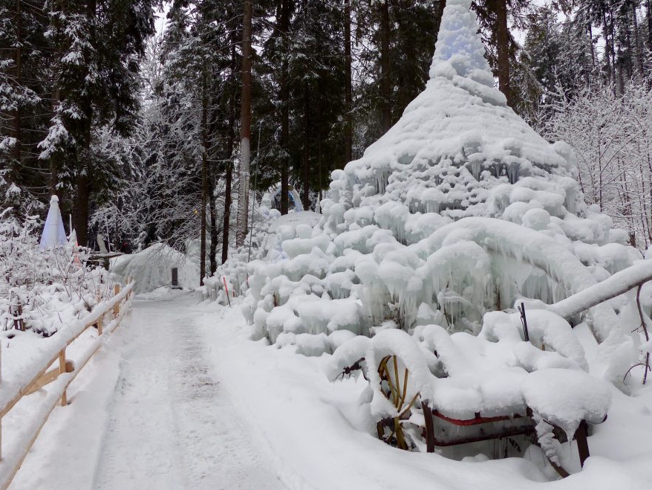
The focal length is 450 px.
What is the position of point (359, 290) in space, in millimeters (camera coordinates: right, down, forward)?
(462, 626, 6295)

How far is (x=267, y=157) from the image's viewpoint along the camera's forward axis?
59.0ft

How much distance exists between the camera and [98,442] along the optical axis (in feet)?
13.0

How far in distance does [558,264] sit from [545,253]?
15cm

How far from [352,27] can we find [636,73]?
16355 millimetres

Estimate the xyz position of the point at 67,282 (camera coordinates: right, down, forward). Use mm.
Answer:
(-5148, 734, 9078)

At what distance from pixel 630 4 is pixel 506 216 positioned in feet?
107

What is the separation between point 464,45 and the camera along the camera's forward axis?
795 cm

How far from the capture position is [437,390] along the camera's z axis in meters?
3.23

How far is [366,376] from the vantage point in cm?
412

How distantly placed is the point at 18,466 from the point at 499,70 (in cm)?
1179

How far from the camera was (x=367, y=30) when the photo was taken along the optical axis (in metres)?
14.4

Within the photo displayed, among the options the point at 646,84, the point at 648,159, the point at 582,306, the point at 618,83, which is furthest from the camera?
the point at 618,83

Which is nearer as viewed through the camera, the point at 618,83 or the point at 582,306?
the point at 582,306

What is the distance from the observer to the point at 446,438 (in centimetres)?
355

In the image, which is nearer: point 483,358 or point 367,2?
point 483,358

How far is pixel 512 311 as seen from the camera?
5.10m

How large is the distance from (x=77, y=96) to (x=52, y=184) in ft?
10.5

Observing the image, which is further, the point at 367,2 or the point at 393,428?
the point at 367,2

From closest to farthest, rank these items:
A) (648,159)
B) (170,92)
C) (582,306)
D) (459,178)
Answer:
(582,306), (459,178), (648,159), (170,92)

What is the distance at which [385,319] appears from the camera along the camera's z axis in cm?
568

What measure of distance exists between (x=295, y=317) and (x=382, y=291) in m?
1.89

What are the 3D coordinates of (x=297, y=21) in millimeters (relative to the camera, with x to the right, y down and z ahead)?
(-1131, -8865, 17676)
